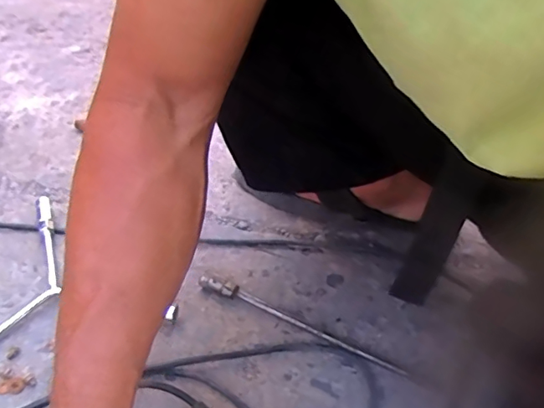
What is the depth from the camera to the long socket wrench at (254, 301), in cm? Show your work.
Opposite edges: (198, 280), (406, 371)
Real size across the view ≈ 23.3 cm
Size in the image = √((406 - 198)² + (371 - 280)²) = 227 px
Focal length ≈ 500 px
Distance from the camera = focal length × real size / size in the image = 500 × 23.3 / 227 = 51.3 cm
